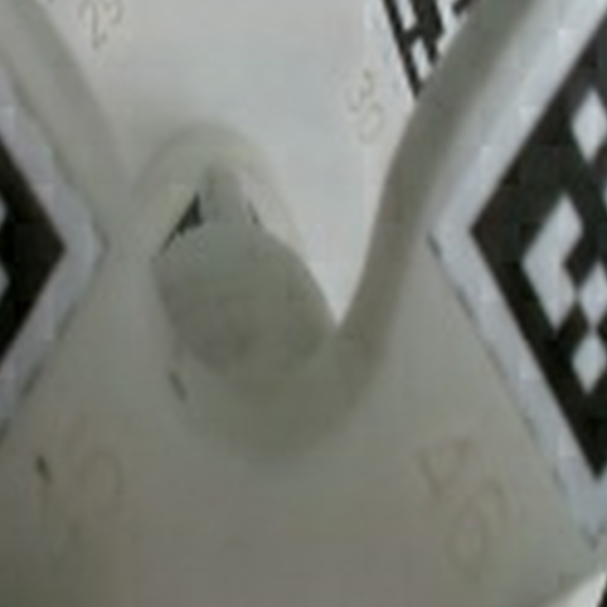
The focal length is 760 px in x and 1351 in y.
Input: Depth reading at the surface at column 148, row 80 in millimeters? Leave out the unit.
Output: 167
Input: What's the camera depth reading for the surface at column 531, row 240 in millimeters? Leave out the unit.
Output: 65
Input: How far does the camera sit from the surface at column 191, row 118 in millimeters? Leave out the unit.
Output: 170
